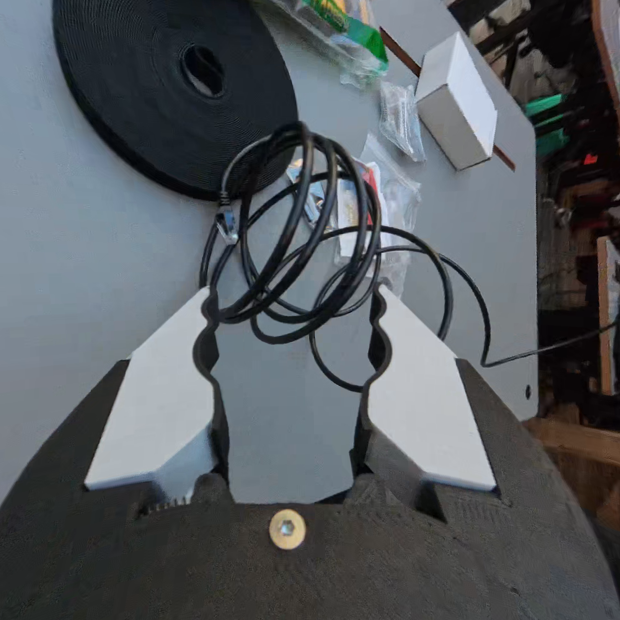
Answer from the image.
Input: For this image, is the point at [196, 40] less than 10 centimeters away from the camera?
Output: no
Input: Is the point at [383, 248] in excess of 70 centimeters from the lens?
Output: no
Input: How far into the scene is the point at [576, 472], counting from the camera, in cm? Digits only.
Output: 437.5
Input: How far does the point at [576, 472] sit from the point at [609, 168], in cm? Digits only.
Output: 387.5
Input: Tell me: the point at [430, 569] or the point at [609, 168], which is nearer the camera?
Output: point at [430, 569]
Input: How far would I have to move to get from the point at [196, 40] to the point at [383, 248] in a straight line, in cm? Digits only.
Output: 26.1
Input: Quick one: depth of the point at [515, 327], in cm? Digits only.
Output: 72.6
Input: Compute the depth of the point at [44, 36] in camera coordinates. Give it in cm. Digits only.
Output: 19.3
